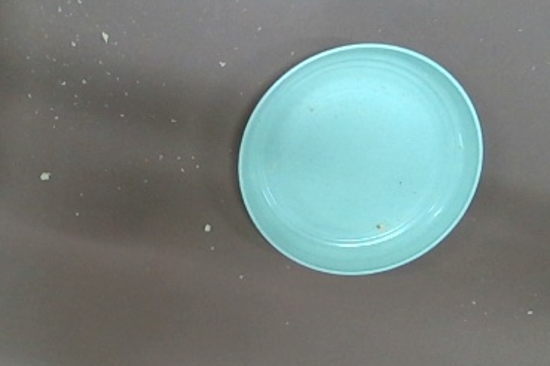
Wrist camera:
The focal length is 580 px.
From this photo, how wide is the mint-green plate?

about 0.197 metres

